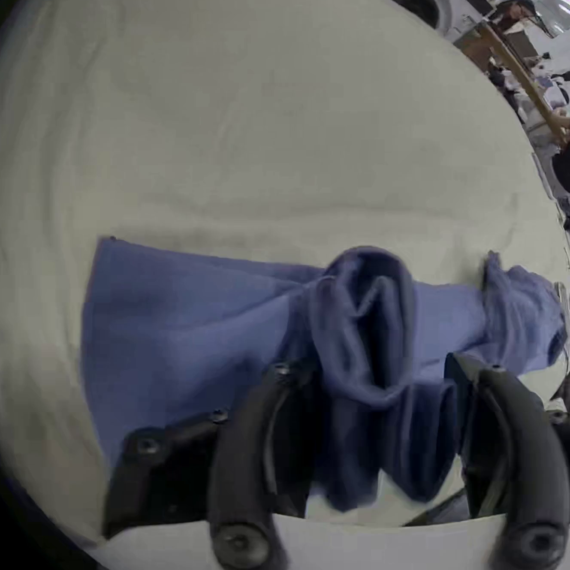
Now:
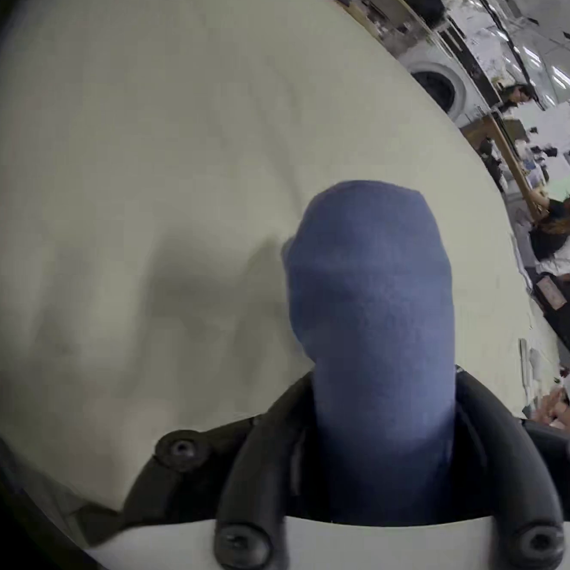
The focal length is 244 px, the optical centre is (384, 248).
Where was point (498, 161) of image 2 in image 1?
[514, 90]
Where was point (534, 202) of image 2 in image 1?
[557, 124]
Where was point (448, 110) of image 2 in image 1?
[435, 26]
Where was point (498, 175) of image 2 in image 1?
[516, 105]
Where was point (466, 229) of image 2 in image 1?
[449, 121]
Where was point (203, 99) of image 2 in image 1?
out of view
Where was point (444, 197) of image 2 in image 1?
[397, 72]
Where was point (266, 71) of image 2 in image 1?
out of view
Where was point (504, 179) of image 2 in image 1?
[522, 109]
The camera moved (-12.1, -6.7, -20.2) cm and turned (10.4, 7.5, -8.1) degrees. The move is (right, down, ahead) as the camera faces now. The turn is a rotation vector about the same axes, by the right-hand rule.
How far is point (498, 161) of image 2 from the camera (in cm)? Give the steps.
Match in image 1: (514, 90)
Lens distortion: too large to triangulate
Depth by eye ≈ 409.4 cm
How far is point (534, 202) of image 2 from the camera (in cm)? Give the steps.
Match in image 1: (557, 124)
Lens distortion: too large to triangulate
Depth by eye ≈ 167.3 cm
